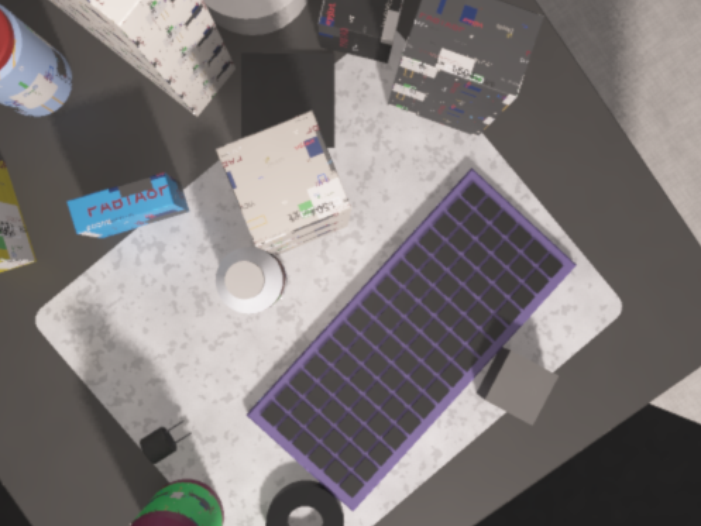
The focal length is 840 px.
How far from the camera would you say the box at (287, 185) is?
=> The box at (287, 185) sits about 0.561 m away.
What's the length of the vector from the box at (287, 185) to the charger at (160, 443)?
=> roughly 0.302 m
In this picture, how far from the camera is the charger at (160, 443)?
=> The charger at (160, 443) sits about 0.738 m away.
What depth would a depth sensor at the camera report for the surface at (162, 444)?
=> Around 0.738 m.
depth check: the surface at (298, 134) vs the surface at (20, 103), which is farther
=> The surface at (20, 103) is farther.
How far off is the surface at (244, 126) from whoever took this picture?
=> It's roughly 0.764 m from the lens.
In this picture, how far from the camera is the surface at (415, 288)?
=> Close to 0.750 m.
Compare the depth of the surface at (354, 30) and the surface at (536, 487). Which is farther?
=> The farther one is the surface at (536, 487).
